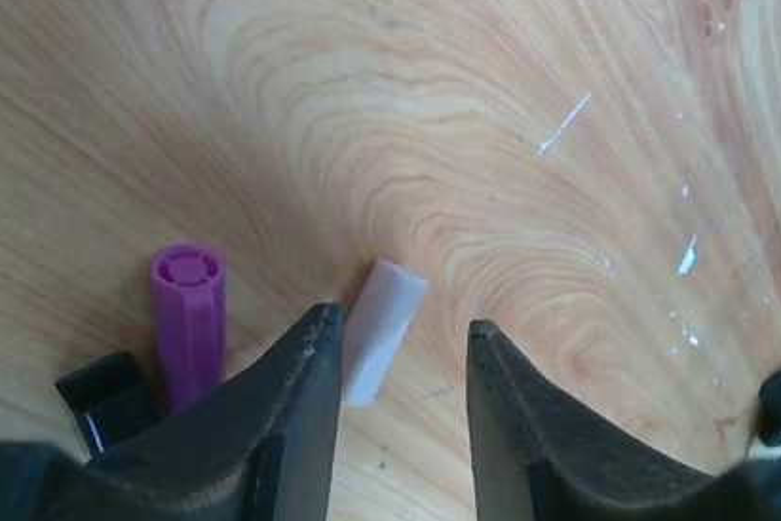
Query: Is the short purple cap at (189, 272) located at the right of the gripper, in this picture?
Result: no
